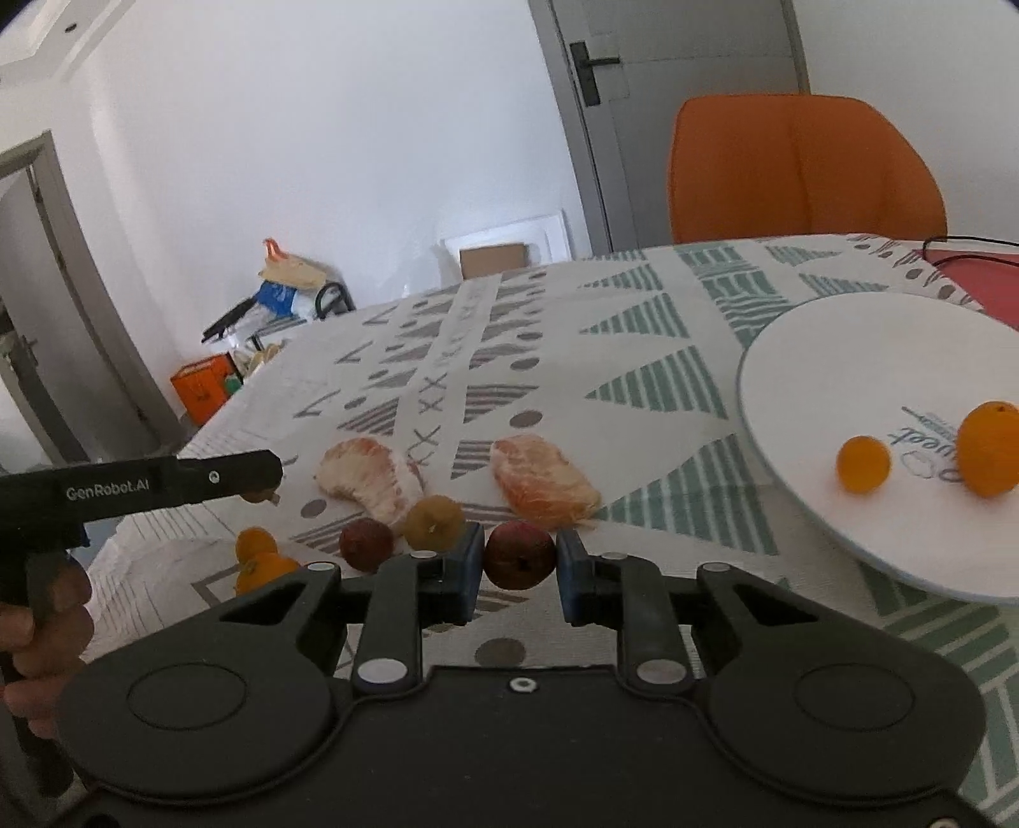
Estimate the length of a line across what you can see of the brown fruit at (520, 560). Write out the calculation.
Real span ≈ 1.9 cm
Edges: (520, 521), (520, 590)
Span in pixels = 590 - 521 = 69 px
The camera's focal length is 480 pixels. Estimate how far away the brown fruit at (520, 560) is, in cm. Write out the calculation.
Depth = focal length × real span / span in pixels = 480 × 1.9 / 69 = 13.2 cm
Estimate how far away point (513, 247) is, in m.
1.614
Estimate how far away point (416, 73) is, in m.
1.299
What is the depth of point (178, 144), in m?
1.455
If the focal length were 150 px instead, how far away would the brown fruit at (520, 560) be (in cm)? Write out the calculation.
Depth = focal length × real span / span in pixels = 150 × 1.9 / 69 = 4.1 cm
